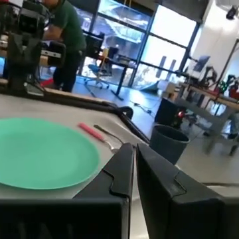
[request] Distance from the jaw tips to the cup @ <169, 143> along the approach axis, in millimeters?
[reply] 278 millimeters.
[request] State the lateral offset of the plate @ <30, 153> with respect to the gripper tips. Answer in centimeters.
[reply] 17.8 centimeters left.
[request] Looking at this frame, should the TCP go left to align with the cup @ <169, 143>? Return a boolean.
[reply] False
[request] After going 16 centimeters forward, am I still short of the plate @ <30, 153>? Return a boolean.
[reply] True
